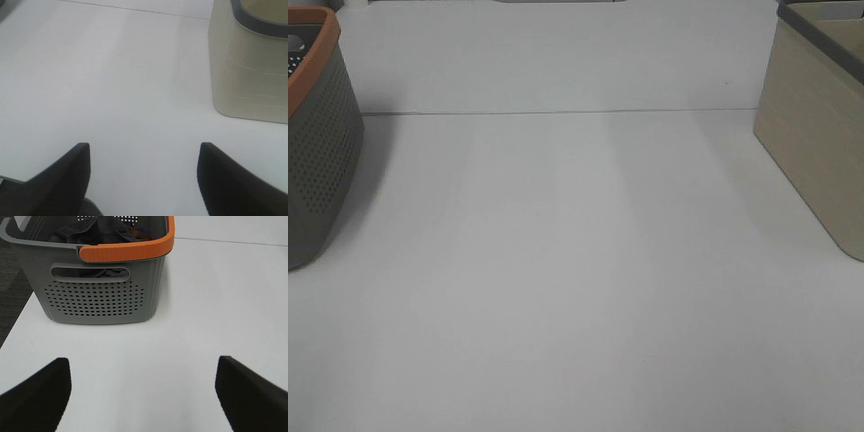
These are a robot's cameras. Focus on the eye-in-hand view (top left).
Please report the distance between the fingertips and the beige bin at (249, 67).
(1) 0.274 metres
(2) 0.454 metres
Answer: (1) 0.274 metres
